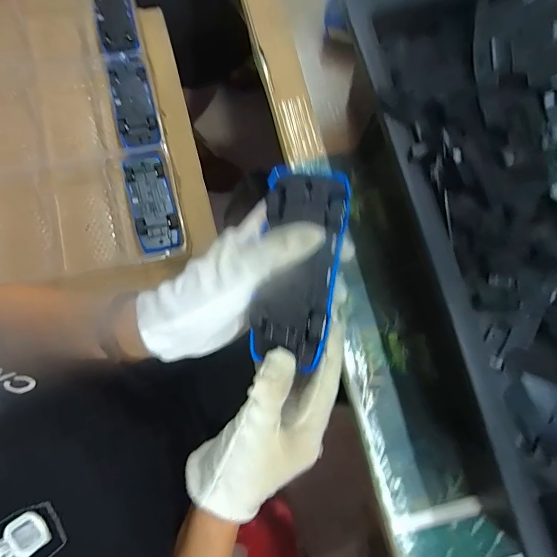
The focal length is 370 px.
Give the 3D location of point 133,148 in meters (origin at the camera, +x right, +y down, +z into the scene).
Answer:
(-0.190, -0.169, 0.468)

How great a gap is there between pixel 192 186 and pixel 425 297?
0.369 meters

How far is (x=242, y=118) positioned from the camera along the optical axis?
107.1 cm

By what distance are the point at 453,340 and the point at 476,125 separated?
0.581 ft

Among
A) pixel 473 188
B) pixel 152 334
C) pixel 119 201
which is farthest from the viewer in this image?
pixel 119 201

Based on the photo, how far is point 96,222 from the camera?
1.571 feet

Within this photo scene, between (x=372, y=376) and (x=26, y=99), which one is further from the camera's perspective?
(x=26, y=99)

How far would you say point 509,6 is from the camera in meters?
0.303

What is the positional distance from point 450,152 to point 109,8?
0.537 meters

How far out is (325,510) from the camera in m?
1.187

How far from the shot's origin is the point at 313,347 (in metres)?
0.245

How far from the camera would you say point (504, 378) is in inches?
11.99

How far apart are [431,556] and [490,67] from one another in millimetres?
399

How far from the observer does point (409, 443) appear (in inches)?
13.10

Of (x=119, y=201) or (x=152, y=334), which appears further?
(x=119, y=201)

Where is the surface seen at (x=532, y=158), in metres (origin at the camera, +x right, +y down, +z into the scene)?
(0.194, -0.092, 0.291)

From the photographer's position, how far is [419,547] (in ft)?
1.025

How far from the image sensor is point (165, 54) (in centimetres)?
58.0

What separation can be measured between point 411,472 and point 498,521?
0.076m

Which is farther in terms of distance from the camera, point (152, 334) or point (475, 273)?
point (475, 273)

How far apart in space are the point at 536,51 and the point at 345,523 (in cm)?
125.6

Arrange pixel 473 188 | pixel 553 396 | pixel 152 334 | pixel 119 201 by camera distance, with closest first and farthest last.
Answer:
pixel 152 334 → pixel 473 188 → pixel 553 396 → pixel 119 201

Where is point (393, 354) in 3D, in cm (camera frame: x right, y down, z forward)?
(10.3, 6.9, 34.2)
